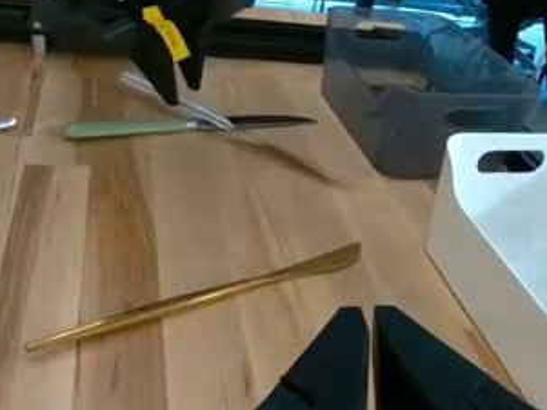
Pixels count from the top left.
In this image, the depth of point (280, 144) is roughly 512 mm.
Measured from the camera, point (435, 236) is 398 mm away.
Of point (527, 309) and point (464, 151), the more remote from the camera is point (464, 151).
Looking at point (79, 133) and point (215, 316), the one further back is point (79, 133).
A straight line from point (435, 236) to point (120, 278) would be 207 mm long.
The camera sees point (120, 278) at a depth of 352 mm.
